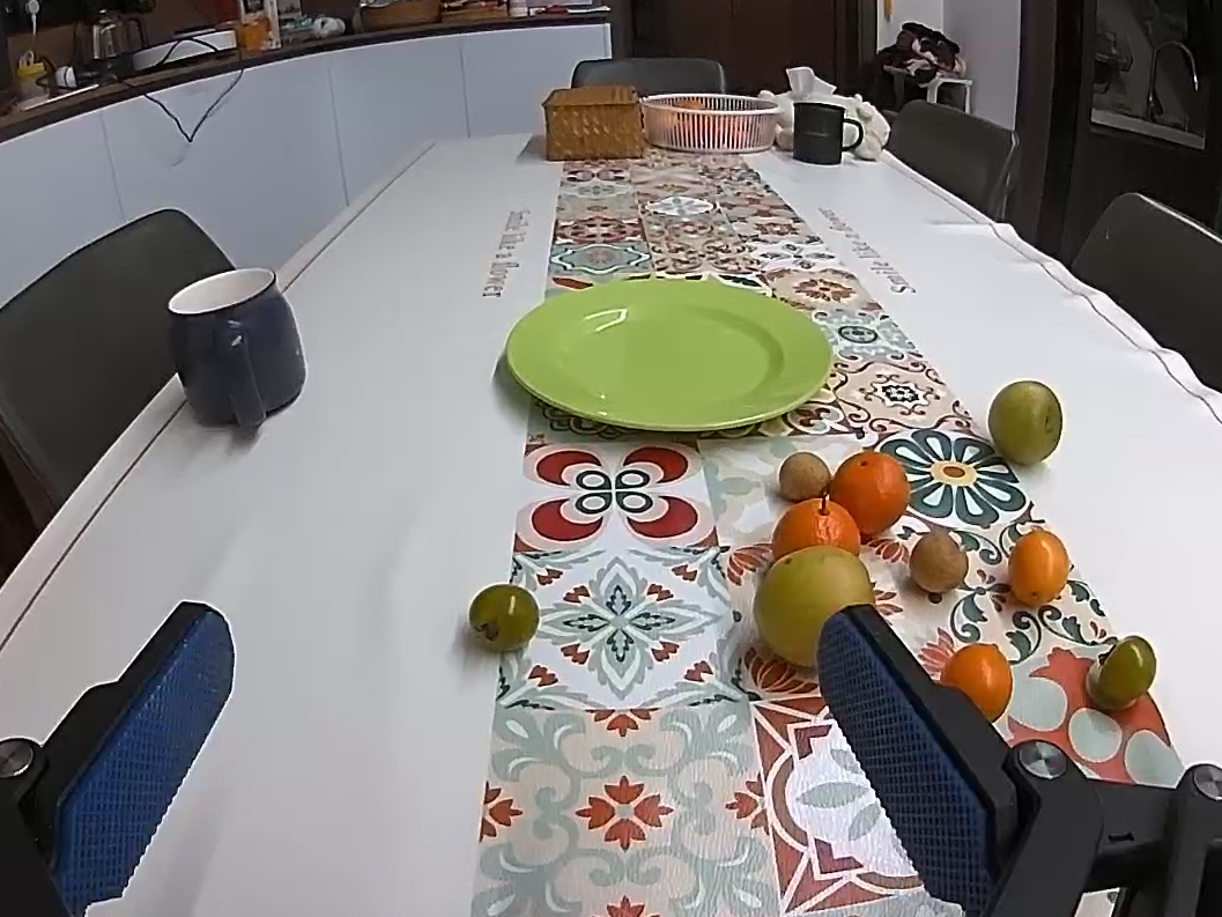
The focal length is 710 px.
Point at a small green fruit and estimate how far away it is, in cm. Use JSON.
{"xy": [504, 615], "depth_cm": 27.4}
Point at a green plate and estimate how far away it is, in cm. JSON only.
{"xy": [645, 355], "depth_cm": 48.6}
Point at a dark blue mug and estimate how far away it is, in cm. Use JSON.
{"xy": [241, 365], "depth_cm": 41.0}
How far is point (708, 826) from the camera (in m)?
0.206
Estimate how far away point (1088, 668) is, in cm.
22.3
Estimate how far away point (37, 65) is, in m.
1.150
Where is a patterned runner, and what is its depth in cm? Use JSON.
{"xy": [703, 914], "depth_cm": 17.8}
